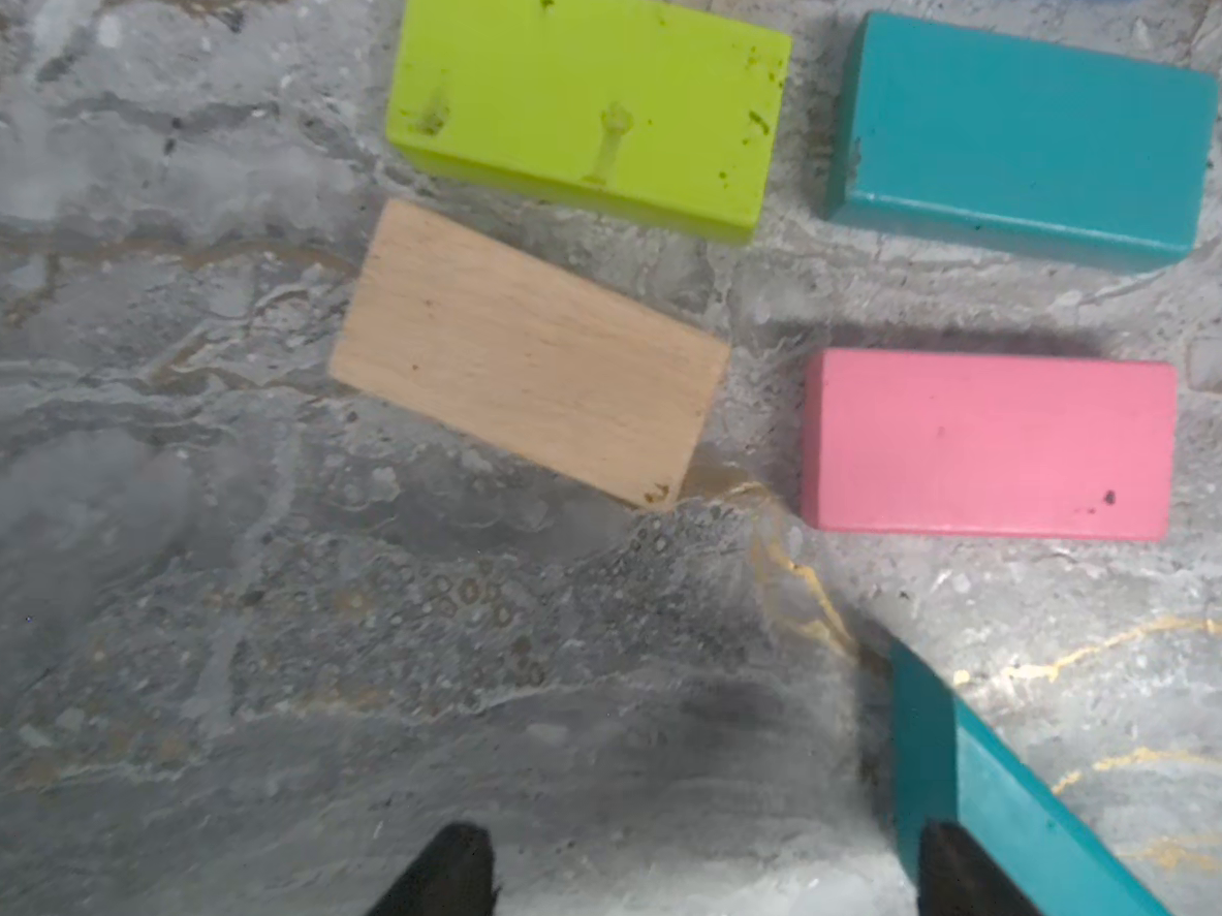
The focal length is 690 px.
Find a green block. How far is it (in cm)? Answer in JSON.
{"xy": [588, 96], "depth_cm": 11.0}
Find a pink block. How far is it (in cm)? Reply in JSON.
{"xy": [945, 440], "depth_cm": 11.5}
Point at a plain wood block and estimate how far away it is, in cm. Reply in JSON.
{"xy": [498, 345], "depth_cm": 11.2}
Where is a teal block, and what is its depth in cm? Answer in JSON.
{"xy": [1007, 143], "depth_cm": 11.3}
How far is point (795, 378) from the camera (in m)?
0.129
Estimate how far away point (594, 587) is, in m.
0.129
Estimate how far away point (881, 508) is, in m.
0.115
